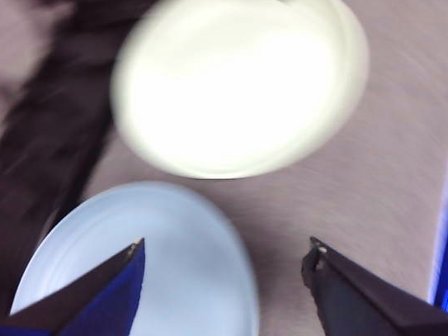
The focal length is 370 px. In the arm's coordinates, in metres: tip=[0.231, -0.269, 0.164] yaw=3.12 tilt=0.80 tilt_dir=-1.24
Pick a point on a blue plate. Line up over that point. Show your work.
Blue plate: pixel (180, 283)
Where the gripper would land: (299, 288)
Gap right in the image ≈ -0.092 m
Gap up in the image ≈ 0.006 m
Image right, in the arm's axes = (cos(yaw), sin(yaw)) = (cos(3.12), sin(3.12)) = (-1.000, 0.022)
Image up, in the arm's axes = (-sin(yaw), cos(yaw)) = (-0.022, -1.000)
Move = gap right × image right + gap up × image up = -0.092 × (-1.000, 0.022) + 0.006 × (-0.022, -1.000) = (0.092, -0.008) m
Target = tip + move = (0.231, -0.269) + (0.092, -0.008) = (0.323, -0.277) m
Length of the move = √(0.092² + (-0.008)²) = 0.092 m
Lined up before moving (within 0.02 m)? 0.092 ≥ 0.02, so no
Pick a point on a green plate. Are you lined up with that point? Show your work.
Green plate: pixel (237, 76)
Where the gripper would land: (299, 288)
Gap right in the image ≈ -0.040 m
Gap up in the image ≈ 0.181 m
Image right, in the arm's axes = (cos(yaw), sin(yaw)) = (cos(3.12), sin(3.12)) = (-1.000, 0.022)
Image up, in the arm's axes = (-sin(yaw), cos(yaw)) = (-0.022, -1.000)
Move = gap right × image right + gap up × image up = -0.040 × (-1.000, 0.022) + 0.181 × (-0.022, -1.000) = (0.036, -0.182) m
Target = tip + move = (0.231, -0.269) + (0.036, -0.182) = (0.267, -0.451) m
Length of the move = √(0.036² + (-0.182)²) = 0.186 m
Lined up (within 0.02 m)? 0.186 ≥ 0.02, so no
